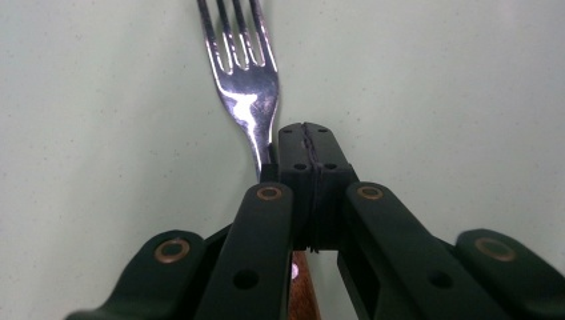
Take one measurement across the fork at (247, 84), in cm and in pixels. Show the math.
Real size ≈ 2.4 cm
Edges: (219, 92), (277, 77)
Apparent size = sqrt((277 - 219)^2 + (92 - 77)^2) = 60 px
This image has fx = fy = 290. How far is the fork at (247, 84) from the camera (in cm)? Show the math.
Distance from the camera = focal length * real size / apparent size = 290 * 2.4 / 60 = 11.6 cm
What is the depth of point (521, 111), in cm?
11.7
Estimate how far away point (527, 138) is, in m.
0.117
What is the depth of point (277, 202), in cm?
7.1
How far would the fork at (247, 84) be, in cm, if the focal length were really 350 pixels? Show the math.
Distance from the camera = focal length * real size / apparent size = 350 * 2.4 / 60 = 14.0 cm
